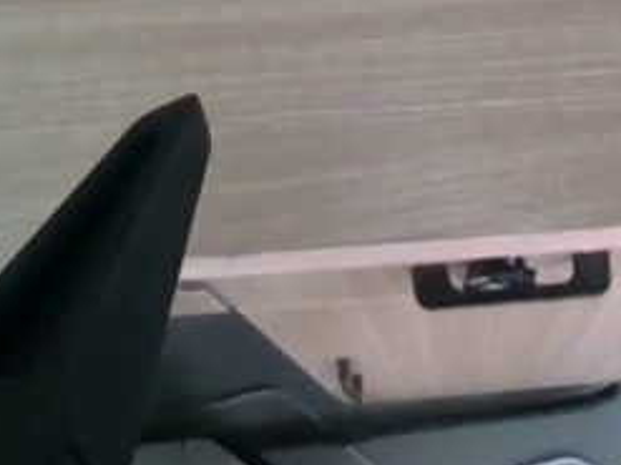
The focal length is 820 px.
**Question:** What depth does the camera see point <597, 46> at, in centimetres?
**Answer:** Depth: 36.8 cm.

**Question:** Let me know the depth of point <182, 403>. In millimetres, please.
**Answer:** Roughly 1049 mm from the viewpoint.

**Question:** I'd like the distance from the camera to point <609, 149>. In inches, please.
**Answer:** I'd say 13.7 in.

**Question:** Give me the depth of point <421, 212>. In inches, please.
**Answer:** That's 13.8 in.

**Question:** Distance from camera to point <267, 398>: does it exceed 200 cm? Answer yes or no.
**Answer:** no

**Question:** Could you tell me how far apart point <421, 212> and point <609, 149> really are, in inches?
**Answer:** Straight line: 3.5 in.

